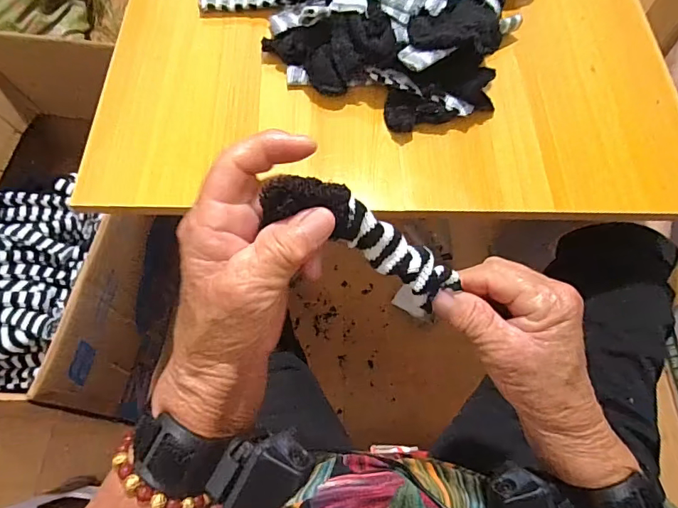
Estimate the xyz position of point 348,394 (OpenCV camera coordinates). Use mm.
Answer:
(17, 255, 822)

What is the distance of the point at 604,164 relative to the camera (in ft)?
1.427

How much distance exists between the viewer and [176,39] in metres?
0.482

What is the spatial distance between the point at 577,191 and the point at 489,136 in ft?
0.317

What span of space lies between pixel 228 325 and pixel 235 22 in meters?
0.405

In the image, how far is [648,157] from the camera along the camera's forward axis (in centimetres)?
43.4

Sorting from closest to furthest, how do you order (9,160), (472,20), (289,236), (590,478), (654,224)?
(289,236) → (590,478) → (472,20) → (654,224) → (9,160)

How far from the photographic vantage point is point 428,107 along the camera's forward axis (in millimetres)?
437

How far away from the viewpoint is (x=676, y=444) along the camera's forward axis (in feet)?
2.571

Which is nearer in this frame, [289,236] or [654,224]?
[289,236]

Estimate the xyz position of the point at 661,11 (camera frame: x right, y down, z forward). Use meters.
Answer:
(0.731, -0.550, 1.032)

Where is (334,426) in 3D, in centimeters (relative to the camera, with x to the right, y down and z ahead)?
(-0.5, 19.3, 50.8)

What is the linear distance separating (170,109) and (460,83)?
28.4 centimetres

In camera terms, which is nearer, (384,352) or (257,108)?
(257,108)

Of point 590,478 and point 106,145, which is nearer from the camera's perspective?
point 590,478

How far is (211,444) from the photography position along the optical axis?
0.786 feet

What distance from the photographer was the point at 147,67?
0.463 m

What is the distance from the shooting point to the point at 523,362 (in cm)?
25.4

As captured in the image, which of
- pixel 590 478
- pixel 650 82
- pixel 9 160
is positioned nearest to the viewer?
pixel 590 478

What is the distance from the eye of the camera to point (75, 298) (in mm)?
542

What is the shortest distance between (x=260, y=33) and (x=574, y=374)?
44.4 cm

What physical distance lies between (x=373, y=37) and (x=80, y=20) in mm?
899

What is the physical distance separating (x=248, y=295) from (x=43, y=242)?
55.7cm
